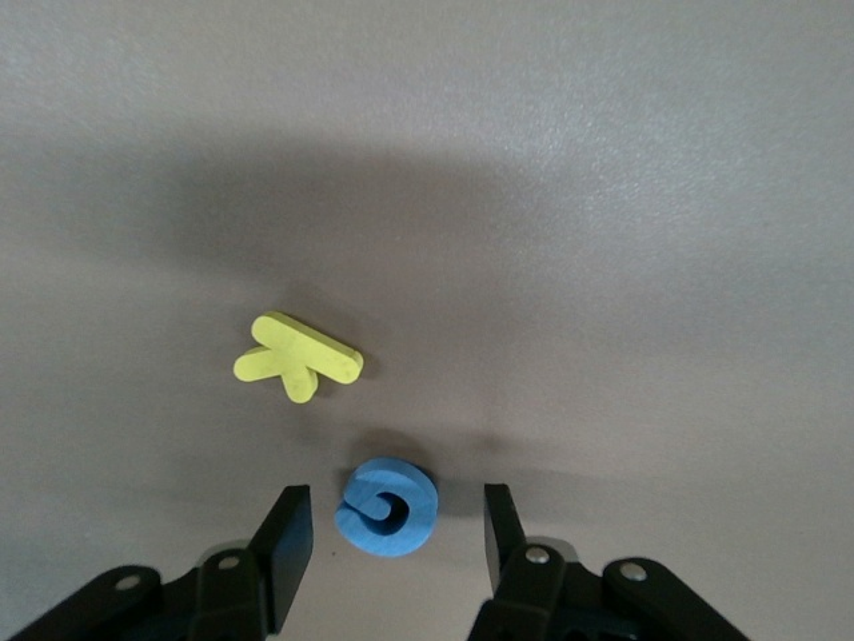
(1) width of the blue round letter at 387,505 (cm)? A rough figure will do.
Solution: 3 centimetres
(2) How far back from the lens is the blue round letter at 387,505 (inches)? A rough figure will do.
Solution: 6 inches
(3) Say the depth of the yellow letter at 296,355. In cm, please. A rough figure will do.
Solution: 15 centimetres
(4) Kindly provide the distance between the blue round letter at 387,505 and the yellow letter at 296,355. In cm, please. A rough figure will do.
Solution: 6 centimetres
